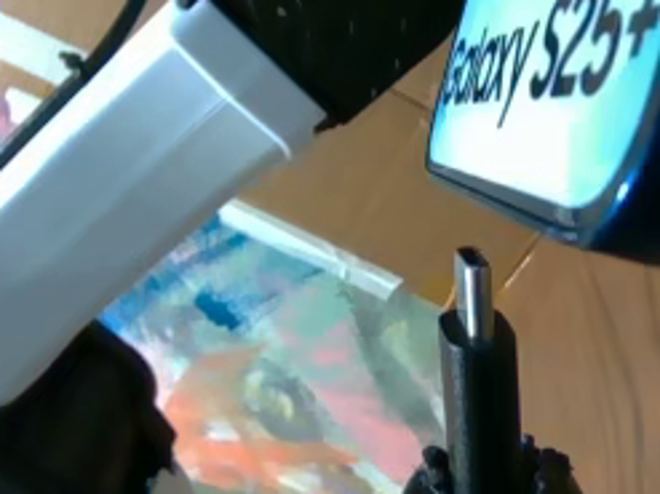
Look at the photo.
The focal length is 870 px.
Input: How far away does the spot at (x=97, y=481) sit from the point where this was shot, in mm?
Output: roughly 355 mm
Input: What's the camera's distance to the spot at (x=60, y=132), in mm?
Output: roughly 262 mm
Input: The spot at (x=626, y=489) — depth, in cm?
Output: roughly 57.2 cm
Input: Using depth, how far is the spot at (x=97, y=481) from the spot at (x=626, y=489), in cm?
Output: roughly 37.0 cm
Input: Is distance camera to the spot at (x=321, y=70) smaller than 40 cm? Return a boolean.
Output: true
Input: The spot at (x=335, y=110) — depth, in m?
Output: roughly 0.240 m
